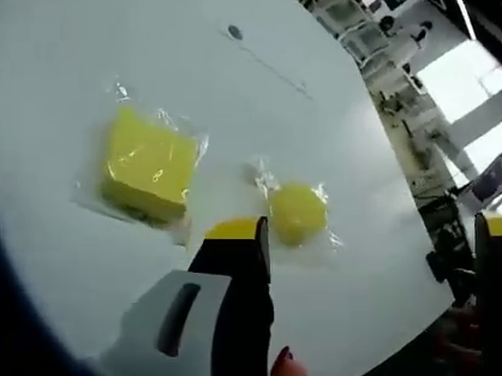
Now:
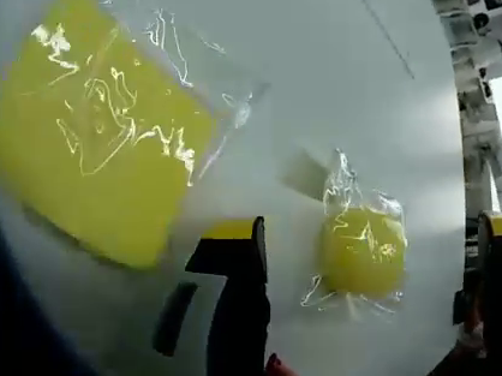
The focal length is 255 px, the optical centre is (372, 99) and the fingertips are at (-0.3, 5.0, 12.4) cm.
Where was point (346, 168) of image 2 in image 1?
[265, 165]
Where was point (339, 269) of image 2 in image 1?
[288, 232]
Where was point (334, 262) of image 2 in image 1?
[282, 227]
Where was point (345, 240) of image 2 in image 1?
[286, 213]
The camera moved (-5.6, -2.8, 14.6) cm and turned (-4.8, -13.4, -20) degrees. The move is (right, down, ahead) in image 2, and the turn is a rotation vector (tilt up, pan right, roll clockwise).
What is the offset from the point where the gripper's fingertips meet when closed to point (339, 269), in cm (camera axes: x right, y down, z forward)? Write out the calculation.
Match in image 1: (288, 232)
Lens distortion: too large to triangulate
Depth by eye ~ 15.2 cm
Right of the camera ~ -2.4 cm
Down from the camera ~ 12.1 cm
From the fingertips = (right, down, depth) - fingertips = (-2.4, 12.1, 15.2) - (-0.3, 5.0, 12.4) = (-2.1, 7.1, 2.8) cm
Would the fingertips close on that exact spot? no
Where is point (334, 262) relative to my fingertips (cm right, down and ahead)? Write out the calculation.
Match in image 1: (282, 227)
Lens distortion: too large to triangulate
Depth by eye ~ 15.5 cm
Right of the camera ~ -2.8 cm
Down from the camera ~ 11.7 cm
From the fingertips = (right, down, depth) - fingertips = (-2.8, 11.7, 15.5) - (-0.3, 5.0, 12.4) = (-2.5, 6.7, 3.1) cm
Would the fingertips close on that exact spot? no
